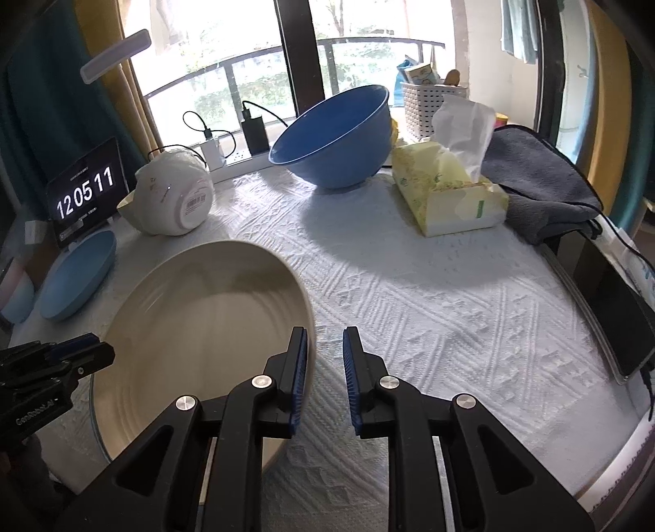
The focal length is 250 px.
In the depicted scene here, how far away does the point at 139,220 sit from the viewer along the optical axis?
0.248m

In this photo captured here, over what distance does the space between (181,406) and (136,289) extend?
16.8cm

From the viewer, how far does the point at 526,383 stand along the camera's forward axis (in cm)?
11.1

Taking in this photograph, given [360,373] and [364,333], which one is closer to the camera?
[360,373]

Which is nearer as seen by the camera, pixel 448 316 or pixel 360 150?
pixel 448 316

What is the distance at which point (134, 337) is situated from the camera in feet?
0.535

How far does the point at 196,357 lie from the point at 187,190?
18.9cm

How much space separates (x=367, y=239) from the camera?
23.4 centimetres

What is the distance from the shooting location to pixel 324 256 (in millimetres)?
228

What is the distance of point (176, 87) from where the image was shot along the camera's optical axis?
1.327 meters

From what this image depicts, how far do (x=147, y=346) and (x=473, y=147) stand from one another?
0.336 m

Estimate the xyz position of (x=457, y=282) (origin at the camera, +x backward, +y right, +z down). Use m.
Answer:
(-0.180, 0.106, 0.011)

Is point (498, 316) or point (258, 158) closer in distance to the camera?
point (498, 316)

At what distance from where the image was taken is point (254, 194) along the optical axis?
13.57 inches

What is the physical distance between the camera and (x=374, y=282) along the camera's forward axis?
0.197 m

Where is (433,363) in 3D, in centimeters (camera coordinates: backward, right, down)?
(-14.1, 6.9, 6.0)

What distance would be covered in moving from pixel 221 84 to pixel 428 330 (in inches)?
82.15
